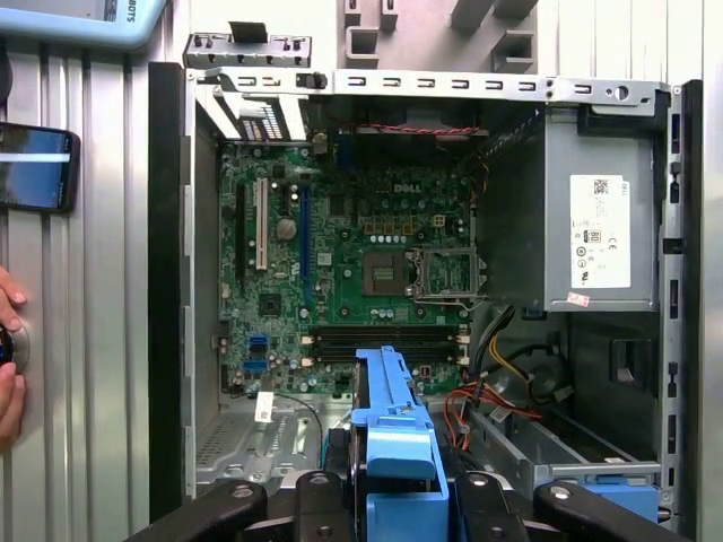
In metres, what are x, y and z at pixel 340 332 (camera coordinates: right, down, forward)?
(-0.020, 0.053, 0.430)

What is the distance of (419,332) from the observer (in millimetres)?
435

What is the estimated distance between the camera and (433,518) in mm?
106

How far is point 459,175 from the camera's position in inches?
17.39

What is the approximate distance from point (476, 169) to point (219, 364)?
313 mm

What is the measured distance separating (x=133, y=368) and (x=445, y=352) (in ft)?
1.021

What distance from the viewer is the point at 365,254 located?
1.427 ft

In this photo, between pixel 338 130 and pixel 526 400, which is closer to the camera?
pixel 338 130

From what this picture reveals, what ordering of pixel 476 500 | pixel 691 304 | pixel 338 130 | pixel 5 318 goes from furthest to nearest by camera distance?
pixel 5 318 → pixel 338 130 → pixel 691 304 → pixel 476 500

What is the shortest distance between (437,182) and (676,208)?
0.198 meters

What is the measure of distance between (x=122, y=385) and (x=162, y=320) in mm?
223

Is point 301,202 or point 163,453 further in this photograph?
point 301,202

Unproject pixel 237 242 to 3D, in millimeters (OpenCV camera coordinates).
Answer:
(-117, -33, 423)

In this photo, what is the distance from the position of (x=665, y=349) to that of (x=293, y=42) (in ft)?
1.100

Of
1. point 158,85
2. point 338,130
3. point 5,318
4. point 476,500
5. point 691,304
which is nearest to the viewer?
point 476,500

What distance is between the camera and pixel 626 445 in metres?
0.357

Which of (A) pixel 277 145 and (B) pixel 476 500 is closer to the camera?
(B) pixel 476 500

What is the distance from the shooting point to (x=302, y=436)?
0.374m

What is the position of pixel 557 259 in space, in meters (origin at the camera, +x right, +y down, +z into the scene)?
(0.134, -0.012, 0.304)

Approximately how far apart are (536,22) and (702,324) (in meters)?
0.345

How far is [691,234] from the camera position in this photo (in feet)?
0.971

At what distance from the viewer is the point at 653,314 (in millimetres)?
316

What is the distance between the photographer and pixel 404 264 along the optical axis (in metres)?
0.438
